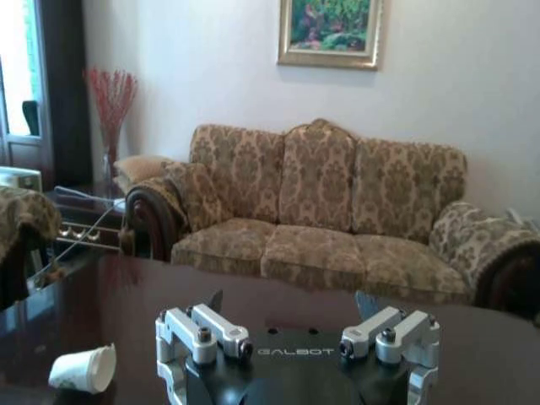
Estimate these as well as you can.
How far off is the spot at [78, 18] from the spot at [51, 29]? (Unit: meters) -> 0.3 m.
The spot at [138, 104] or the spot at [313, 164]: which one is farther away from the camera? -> The spot at [138, 104].
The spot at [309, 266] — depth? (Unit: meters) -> 1.5 m.
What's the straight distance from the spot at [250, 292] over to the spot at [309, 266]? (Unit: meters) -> 0.5 m.
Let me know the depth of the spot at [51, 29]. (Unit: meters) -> 2.2 m.
